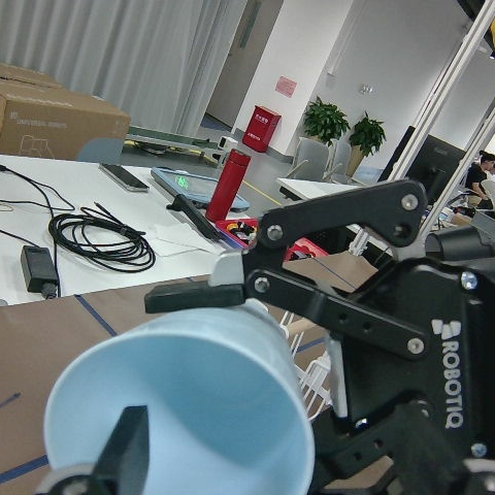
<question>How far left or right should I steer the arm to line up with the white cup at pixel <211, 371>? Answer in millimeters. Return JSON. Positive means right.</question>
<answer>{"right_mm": -24}</answer>
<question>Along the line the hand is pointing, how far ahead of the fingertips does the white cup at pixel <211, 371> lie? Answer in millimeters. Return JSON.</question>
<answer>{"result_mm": 31}</answer>
